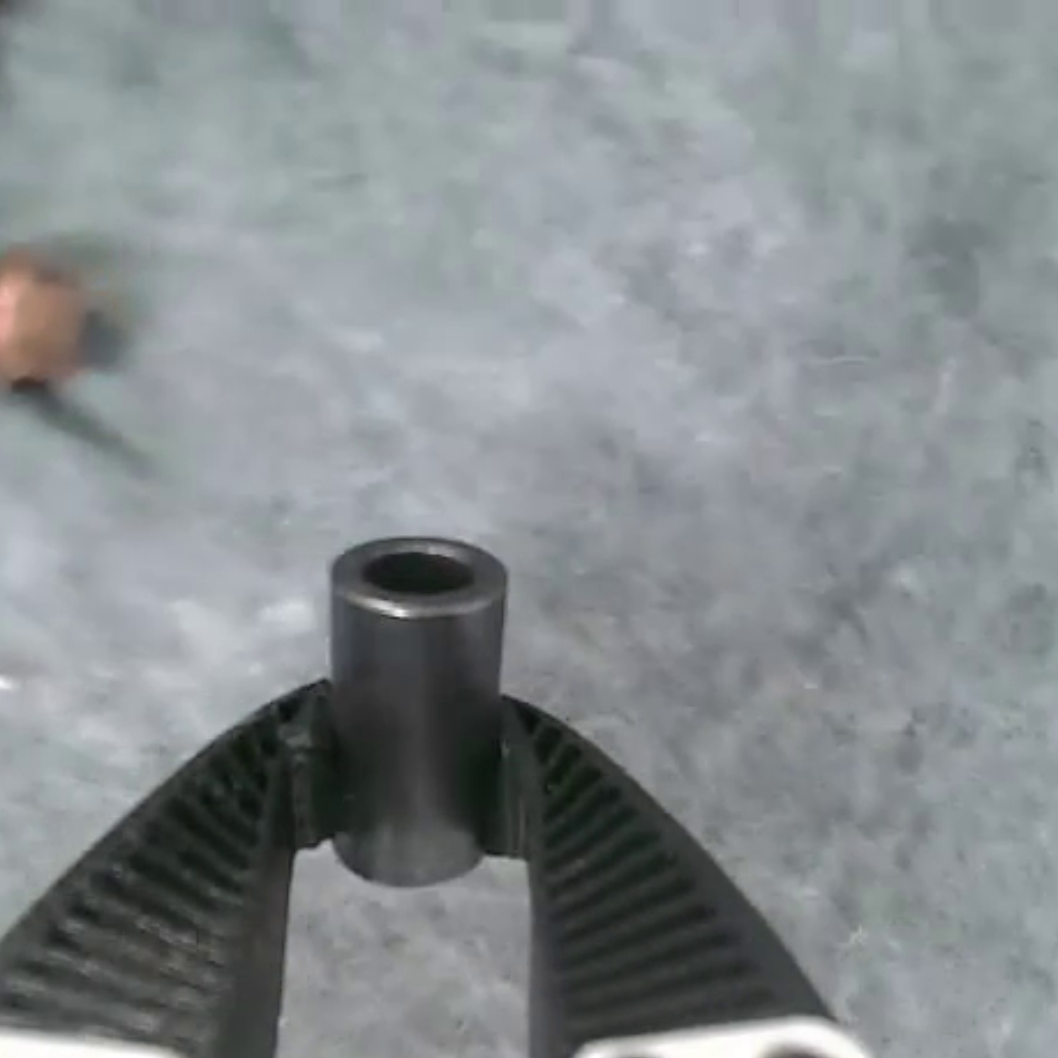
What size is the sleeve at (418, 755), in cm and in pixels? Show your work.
Actual span ≈ 4.0 cm
Endpoints: (418, 537), (418, 885)
Apparent span = 885 - 537 = 348 px
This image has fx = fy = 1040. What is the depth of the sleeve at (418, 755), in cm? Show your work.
Depth = focal length × actual span / apparent span = 1040 × 4.0 / 348 = 12.0 cm
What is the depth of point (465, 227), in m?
0.157
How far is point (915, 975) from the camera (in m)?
0.182
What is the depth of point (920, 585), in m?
0.174
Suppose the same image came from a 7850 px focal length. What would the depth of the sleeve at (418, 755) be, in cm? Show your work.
Depth = focal length × actual span / apparent span = 7850 × 4.0 / 348 = 90.2 cm
